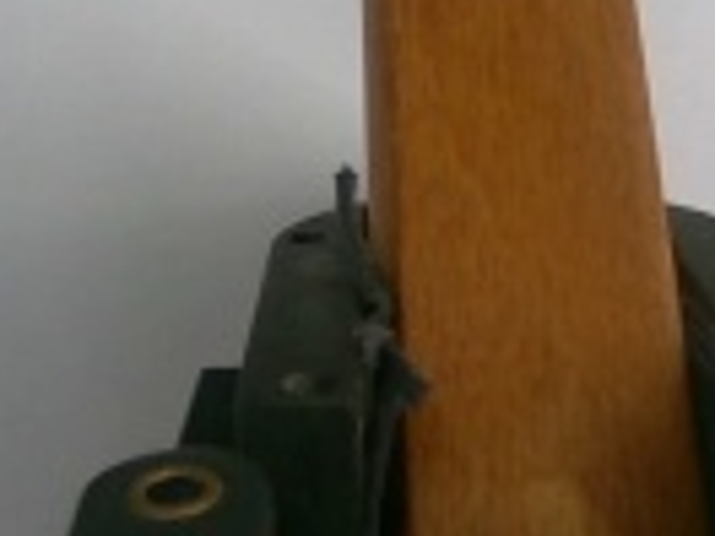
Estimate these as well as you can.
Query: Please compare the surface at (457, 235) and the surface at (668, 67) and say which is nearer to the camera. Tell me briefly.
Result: the surface at (457, 235)
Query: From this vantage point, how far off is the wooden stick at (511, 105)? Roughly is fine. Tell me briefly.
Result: I'd say 4 inches.
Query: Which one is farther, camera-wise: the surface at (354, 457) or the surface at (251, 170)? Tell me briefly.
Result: It's the surface at (251, 170).
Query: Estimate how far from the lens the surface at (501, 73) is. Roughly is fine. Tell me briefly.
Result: The depth is 4 inches.
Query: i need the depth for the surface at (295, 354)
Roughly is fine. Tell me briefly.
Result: 3 inches.
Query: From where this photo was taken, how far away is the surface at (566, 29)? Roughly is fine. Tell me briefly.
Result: 4 inches from the camera.
